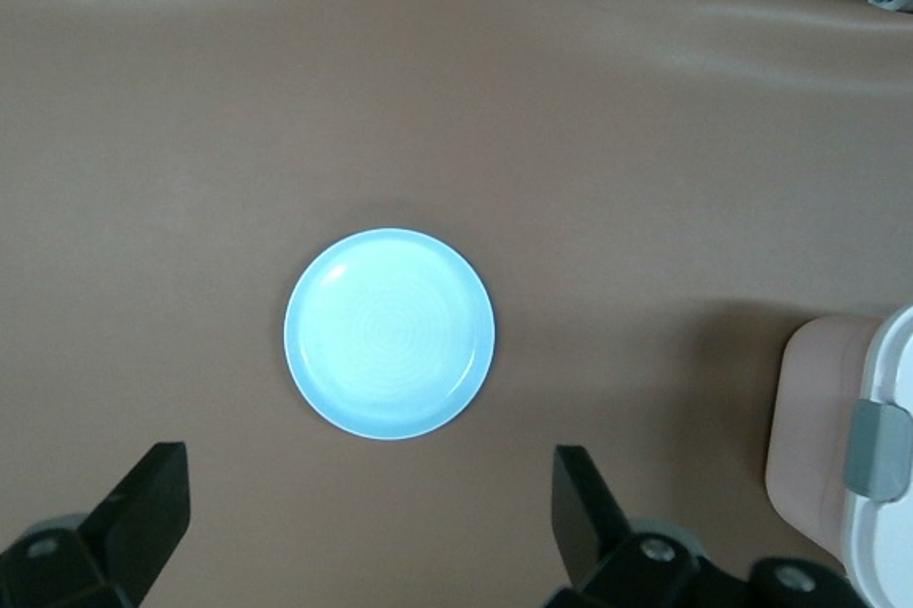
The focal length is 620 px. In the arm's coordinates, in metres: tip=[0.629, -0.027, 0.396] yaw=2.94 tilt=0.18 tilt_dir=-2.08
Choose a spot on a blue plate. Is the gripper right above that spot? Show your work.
Blue plate: pixel (388, 332)
Where the gripper would land: (374, 353)
Error right in the image: about 0.012 m
Error up in the image: about 0.019 m
Image right, in the arm's axes = (cos(yaw), sin(yaw)) = (cos(2.94), sin(2.94)) = (-0.980, 0.200)
Image up, in the arm's axes = (-sin(yaw), cos(yaw)) = (-0.200, -0.980)
Move = error right * image right + error up * image up = 0.012 * (-0.980, 0.200) + 0.019 * (-0.200, -0.980) = (-0.016, -0.016) m
Target = tip + move = (0.629, -0.027) + (-0.016, -0.016) = (0.613, -0.043) m
Length of the move = sqrt((-0.016)^2 + (-0.016)^2) = 0.023 m
Lined up (within 0.02 m)? 0.023 >= 0.02, so no
